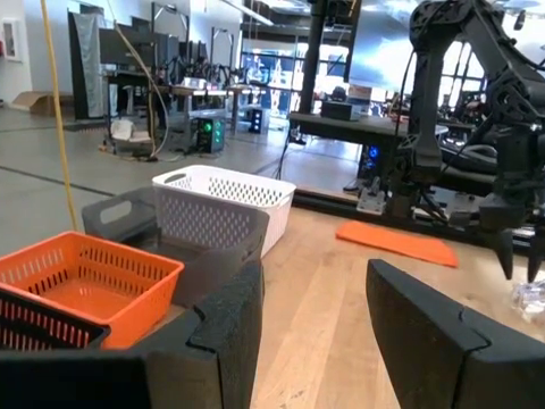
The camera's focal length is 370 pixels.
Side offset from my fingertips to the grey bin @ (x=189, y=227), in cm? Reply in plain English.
The lateral move that lines the hand up with the grey bin @ (x=189, y=227) is 14.1 cm to the left.
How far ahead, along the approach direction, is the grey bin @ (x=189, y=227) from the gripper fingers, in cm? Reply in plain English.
Along the tool axis, the grey bin @ (x=189, y=227) sits beyond the tool tip by 39.1 cm.
